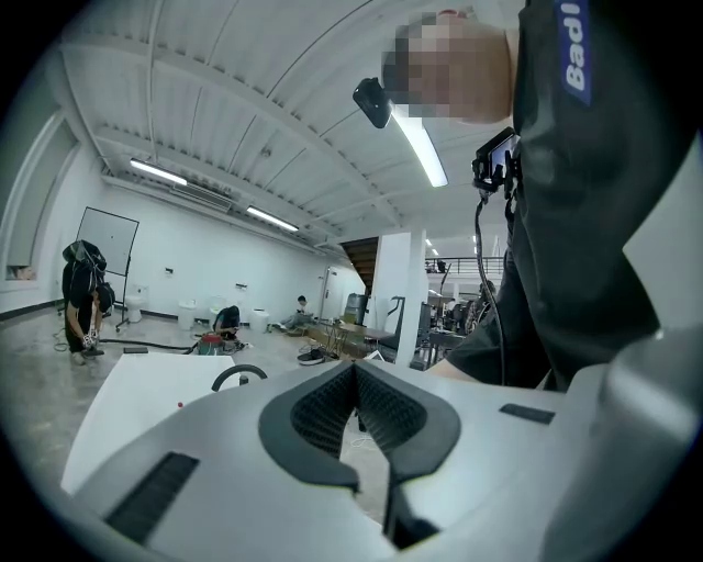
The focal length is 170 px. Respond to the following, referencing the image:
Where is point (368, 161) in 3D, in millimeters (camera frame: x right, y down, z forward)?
(212, -1593, 1926)

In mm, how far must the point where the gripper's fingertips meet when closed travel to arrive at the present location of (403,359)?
3033

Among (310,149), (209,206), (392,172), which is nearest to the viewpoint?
(310,149)

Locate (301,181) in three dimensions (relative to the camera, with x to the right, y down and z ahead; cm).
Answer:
(-86.6, -168.9, 249.8)

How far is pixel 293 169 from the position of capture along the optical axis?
86.68 inches

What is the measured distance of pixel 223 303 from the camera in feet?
10.98

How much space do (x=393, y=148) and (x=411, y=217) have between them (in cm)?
158.2

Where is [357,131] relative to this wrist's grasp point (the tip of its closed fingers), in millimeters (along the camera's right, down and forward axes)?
(47, -1729, 1364)

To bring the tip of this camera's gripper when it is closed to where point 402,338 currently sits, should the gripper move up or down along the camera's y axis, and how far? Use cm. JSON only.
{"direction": "down", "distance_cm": 97.3}

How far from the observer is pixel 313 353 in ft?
9.06

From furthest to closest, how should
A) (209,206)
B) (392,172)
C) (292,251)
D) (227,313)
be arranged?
1. (292,251)
2. (209,206)
3. (227,313)
4. (392,172)

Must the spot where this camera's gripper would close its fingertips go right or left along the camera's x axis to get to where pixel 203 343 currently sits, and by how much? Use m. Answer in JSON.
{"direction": "left", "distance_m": 1.781}

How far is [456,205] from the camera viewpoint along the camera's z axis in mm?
2423

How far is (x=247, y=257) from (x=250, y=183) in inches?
83.94

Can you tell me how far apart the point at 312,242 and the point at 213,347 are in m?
4.14

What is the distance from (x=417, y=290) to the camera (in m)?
2.78

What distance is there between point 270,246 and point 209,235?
5.583 ft

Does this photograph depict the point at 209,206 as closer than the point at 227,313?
No

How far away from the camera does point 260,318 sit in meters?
3.77

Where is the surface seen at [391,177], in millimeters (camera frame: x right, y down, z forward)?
(566, -1512, 2145)

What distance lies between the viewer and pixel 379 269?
362.5cm

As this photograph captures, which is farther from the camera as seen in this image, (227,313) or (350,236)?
(350,236)

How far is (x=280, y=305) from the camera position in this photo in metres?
4.84

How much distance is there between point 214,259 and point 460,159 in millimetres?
5172

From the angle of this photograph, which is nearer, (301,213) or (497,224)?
(497,224)

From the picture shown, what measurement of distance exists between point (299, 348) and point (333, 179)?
3289 mm

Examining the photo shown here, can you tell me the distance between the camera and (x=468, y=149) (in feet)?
4.44
